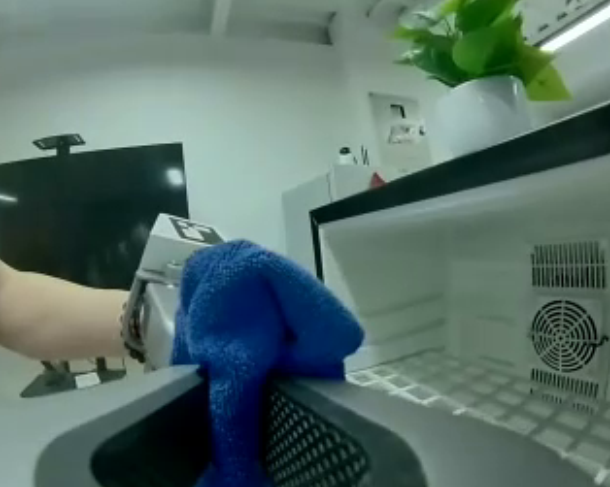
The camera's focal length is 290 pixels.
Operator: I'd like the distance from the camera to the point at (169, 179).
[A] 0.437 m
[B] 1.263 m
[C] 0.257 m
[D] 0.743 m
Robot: B
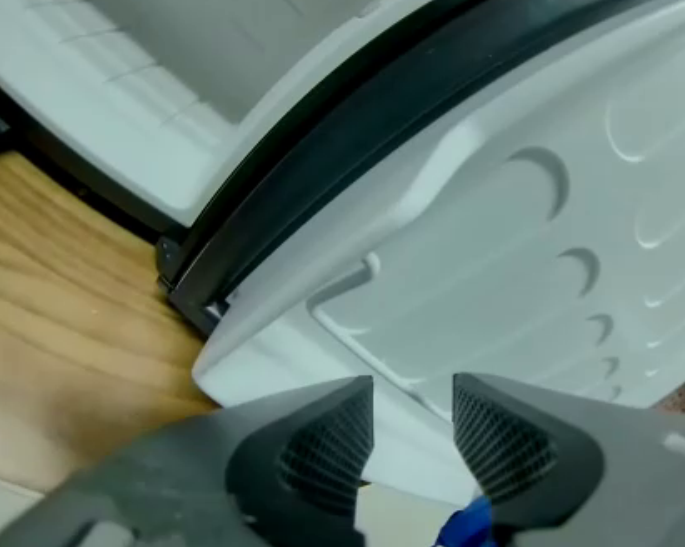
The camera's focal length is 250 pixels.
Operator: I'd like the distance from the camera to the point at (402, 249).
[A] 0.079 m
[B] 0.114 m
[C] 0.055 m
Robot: B
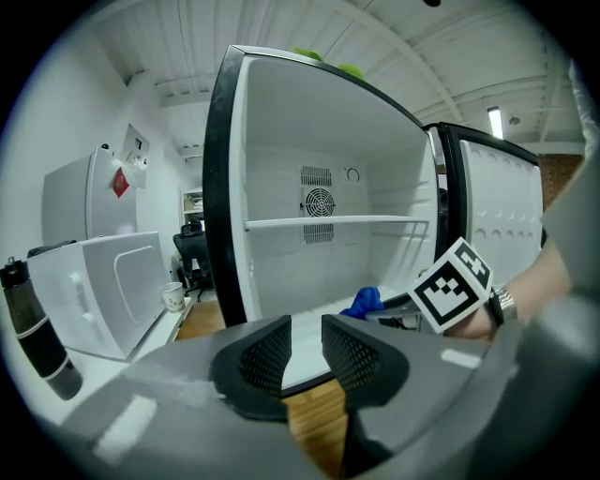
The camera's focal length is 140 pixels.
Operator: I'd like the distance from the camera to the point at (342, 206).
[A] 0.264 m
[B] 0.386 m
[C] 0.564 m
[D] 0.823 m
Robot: B
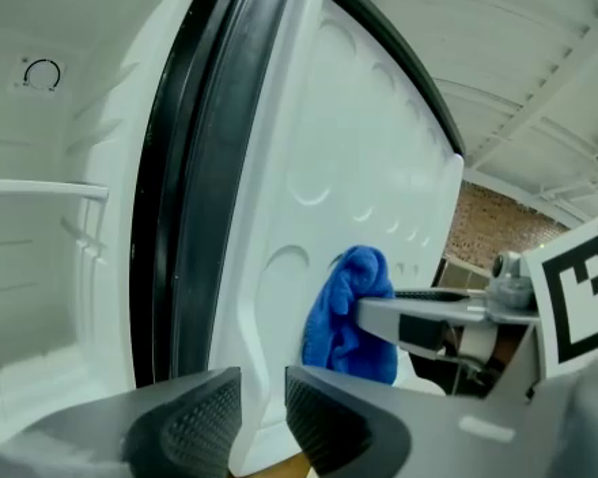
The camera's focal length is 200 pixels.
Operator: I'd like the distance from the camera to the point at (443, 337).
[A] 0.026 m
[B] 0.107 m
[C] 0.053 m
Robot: B
